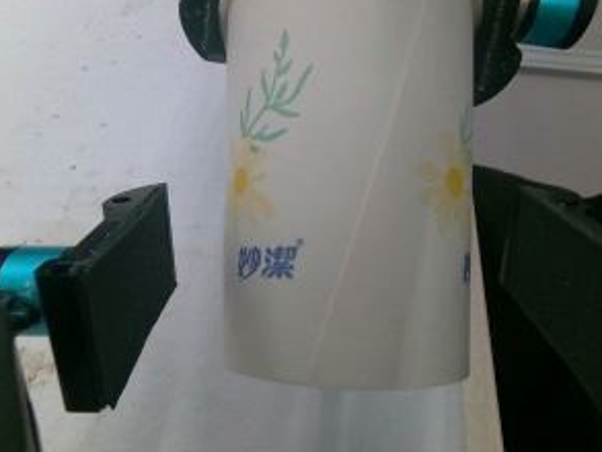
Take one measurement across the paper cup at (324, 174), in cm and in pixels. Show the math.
Real size: about 4.5 cm
Edges: (231, 174), (471, 174)
Size in the image = 471 - 231 = 240 px
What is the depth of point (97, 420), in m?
0.18
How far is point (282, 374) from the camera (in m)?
0.08
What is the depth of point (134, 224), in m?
0.09
